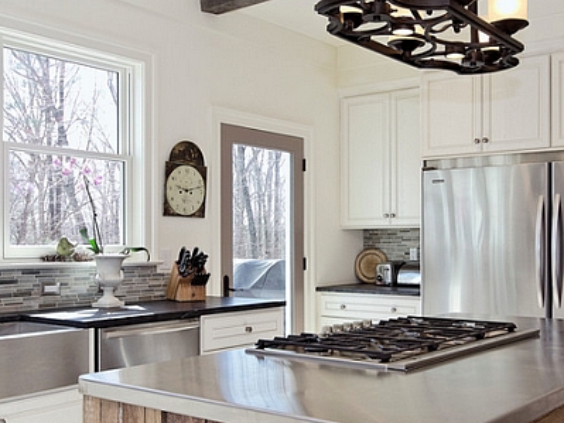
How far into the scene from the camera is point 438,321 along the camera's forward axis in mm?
2544

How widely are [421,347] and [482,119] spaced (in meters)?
2.73

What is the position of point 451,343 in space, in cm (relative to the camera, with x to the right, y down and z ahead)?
(49, 38, 199)

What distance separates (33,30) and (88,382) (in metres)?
2.57

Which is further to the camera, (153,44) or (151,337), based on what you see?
(153,44)

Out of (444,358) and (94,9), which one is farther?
(94,9)

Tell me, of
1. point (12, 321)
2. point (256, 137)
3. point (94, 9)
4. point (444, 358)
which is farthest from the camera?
point (256, 137)

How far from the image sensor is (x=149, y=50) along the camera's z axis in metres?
4.23

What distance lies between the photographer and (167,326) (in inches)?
135

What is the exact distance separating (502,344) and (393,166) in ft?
10.7

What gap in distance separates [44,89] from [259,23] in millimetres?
1610

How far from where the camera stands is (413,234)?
17.9ft

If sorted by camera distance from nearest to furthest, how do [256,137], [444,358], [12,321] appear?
[444,358], [12,321], [256,137]

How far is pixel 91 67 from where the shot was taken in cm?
412

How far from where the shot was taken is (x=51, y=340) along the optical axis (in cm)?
298

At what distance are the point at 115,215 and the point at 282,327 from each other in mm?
1153

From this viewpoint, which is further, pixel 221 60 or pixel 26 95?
pixel 221 60

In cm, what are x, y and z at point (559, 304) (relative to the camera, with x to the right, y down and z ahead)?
(160, 54, 389)

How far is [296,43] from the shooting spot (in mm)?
5198

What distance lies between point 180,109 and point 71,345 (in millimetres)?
1813

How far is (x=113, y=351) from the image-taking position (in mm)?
3192

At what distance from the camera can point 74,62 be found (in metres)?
4.04

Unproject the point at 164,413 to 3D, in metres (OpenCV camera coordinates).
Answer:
(-0.26, 0.45, 1.58)
